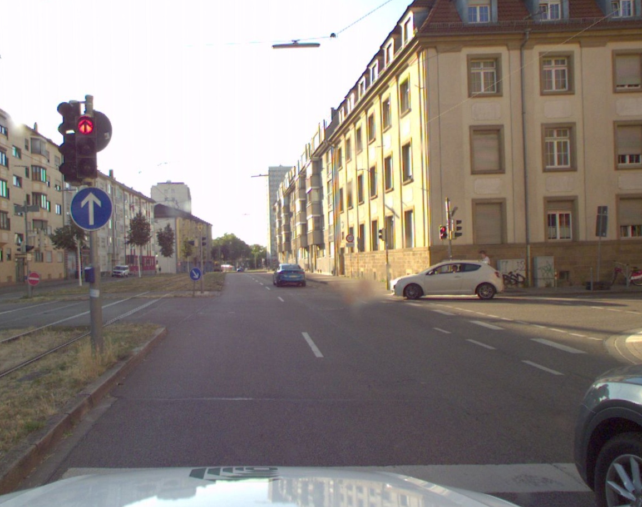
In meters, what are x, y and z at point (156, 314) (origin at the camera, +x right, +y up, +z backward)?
(-4.84, -1.79, -15.18)

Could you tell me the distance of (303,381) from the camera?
687 cm

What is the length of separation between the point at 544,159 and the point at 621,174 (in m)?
3.54

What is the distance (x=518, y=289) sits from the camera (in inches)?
996

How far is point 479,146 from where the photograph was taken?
88.4 feet

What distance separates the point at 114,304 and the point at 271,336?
35.2 ft

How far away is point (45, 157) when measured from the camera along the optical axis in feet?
182

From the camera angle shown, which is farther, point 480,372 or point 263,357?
point 263,357

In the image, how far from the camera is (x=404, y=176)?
29739mm

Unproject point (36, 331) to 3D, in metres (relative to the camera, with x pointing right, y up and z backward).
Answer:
(-6.39, -1.73, -11.19)

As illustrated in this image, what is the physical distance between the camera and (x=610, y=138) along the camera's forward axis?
27.6m

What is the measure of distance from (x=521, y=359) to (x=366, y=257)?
93.8 ft

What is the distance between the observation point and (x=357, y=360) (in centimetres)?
849

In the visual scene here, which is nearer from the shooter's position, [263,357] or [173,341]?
[263,357]

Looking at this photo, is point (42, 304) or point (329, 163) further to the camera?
point (329, 163)

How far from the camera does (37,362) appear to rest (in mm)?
7422

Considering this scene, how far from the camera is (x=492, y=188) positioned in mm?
26765

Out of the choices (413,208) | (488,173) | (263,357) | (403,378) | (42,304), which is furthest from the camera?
(413,208)

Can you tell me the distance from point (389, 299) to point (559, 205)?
36.2 feet

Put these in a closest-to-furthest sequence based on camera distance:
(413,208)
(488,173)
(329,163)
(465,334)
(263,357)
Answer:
(263,357), (465,334), (488,173), (413,208), (329,163)

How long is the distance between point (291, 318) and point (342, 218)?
3125 centimetres

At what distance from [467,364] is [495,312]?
25.9ft

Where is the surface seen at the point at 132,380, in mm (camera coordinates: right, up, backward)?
(-2428, -1616, -6585)
